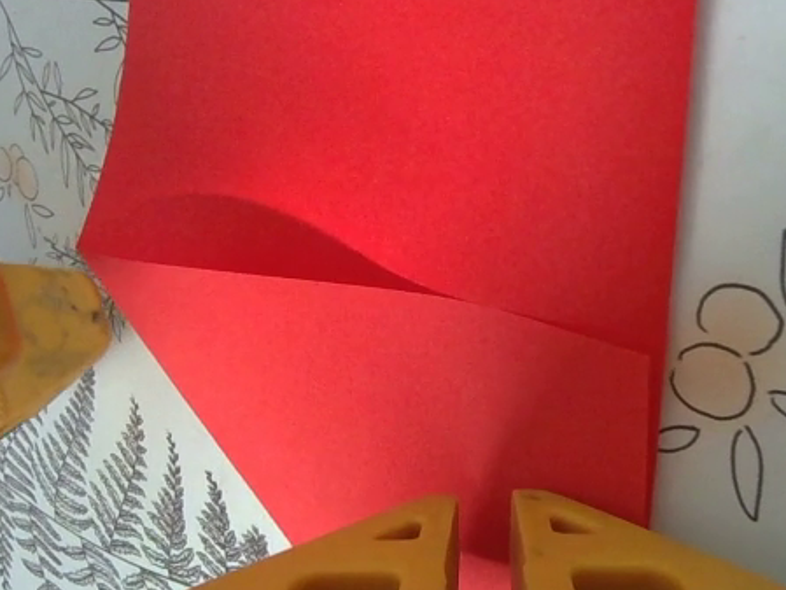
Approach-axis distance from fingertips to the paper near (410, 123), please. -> Looks like 2.4cm.
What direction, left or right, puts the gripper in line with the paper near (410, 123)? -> Left, I think.
